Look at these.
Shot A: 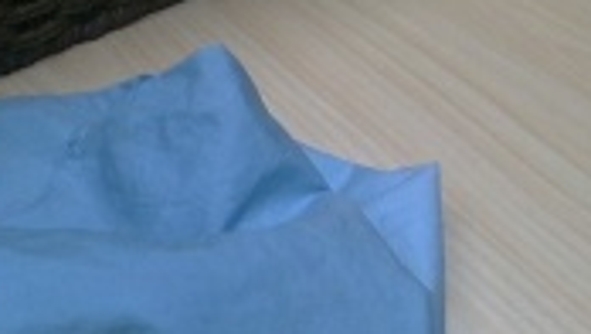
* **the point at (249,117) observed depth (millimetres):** 239
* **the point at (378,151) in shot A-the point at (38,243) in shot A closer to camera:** point at (38,243) in shot A
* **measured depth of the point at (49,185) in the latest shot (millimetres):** 256
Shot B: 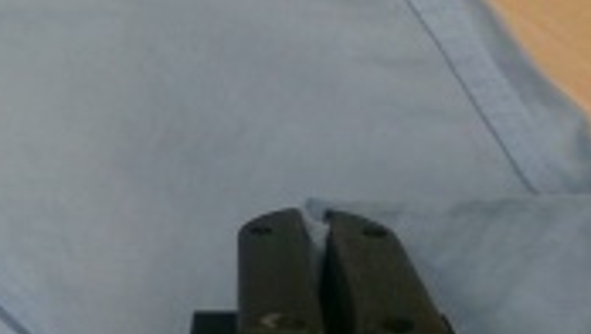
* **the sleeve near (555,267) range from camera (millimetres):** 143
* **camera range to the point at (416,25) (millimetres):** 166
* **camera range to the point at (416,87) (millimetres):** 161
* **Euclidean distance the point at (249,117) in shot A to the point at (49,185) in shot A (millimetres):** 77
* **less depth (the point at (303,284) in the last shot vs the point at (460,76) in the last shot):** point at (303,284) in the last shot
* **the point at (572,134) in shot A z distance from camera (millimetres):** 292
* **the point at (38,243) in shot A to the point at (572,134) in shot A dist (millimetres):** 207
